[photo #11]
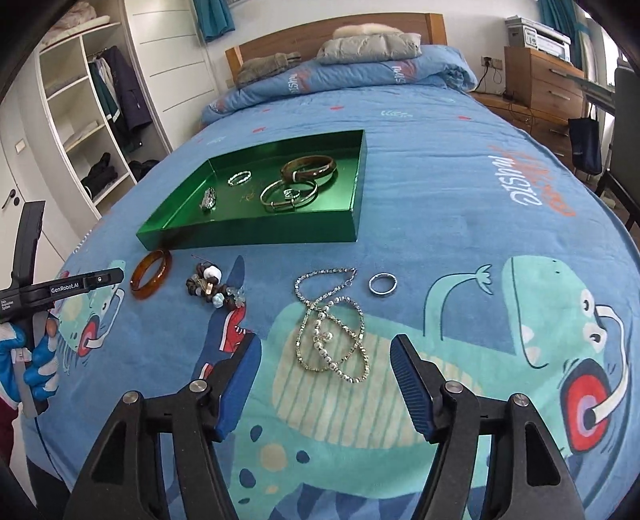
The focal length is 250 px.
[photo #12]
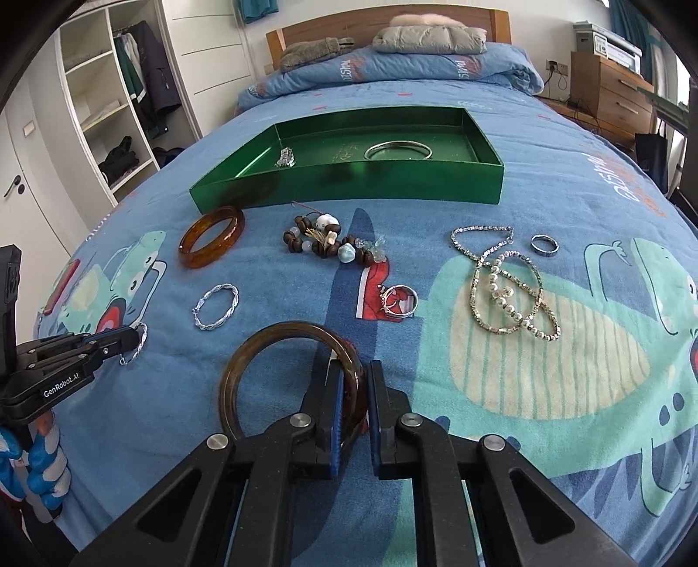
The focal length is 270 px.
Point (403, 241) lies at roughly seventeen centimetres from the camera.
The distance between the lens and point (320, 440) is seven centimetres.
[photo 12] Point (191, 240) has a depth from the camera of twenty-three centimetres.
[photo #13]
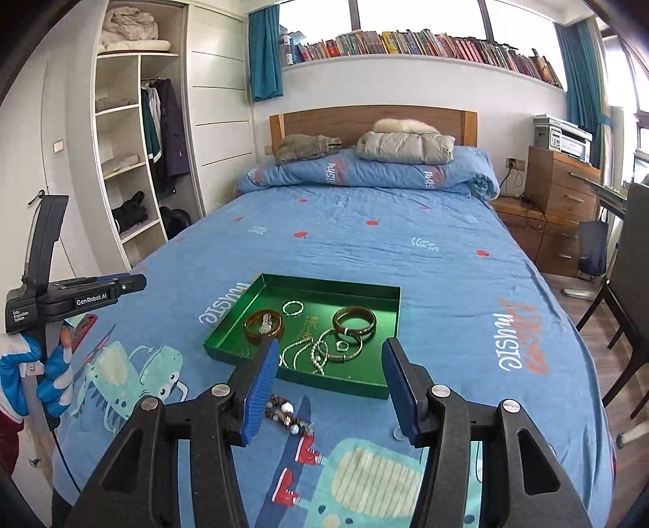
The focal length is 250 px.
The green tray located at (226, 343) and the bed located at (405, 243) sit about fifty-five centimetres from each other.
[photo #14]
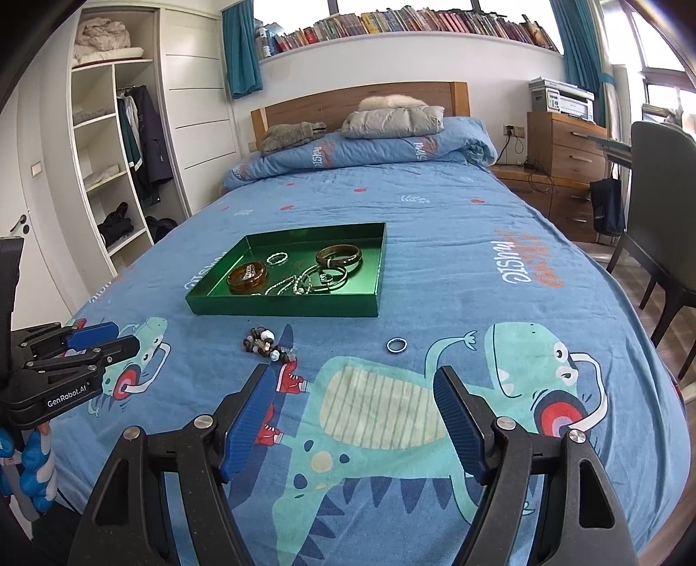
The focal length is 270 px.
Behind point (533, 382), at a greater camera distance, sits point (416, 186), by sixty-three centimetres.
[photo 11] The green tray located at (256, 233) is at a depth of twenty-three centimetres.
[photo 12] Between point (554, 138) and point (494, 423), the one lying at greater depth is point (554, 138).
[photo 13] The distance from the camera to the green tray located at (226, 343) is forty-one centimetres.
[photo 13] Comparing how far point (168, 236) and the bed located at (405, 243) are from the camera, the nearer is the bed located at (405, 243).
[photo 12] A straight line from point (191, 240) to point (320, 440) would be twenty-four centimetres long.
